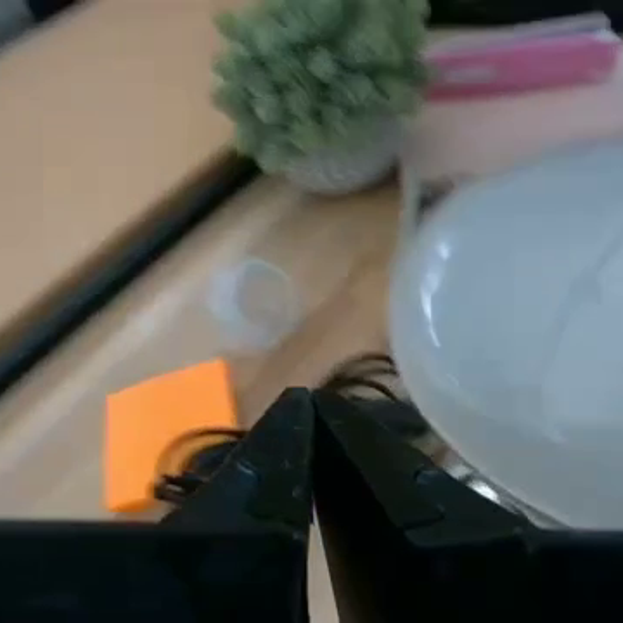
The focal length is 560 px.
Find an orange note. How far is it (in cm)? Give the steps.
Pixel: (173, 405)
Endpoints: (104, 456), (235, 417)
Span in the image = sqrt((235 - 104)**2 + (456 - 417)**2) = 137 px
Real span ~ 7.7 cm
Depth = focal length * real span / span in the image = 560 * 7.7 / 137 = 31.5 cm
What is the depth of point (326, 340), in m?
0.332
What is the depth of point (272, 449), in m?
0.077
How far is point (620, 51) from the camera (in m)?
0.408
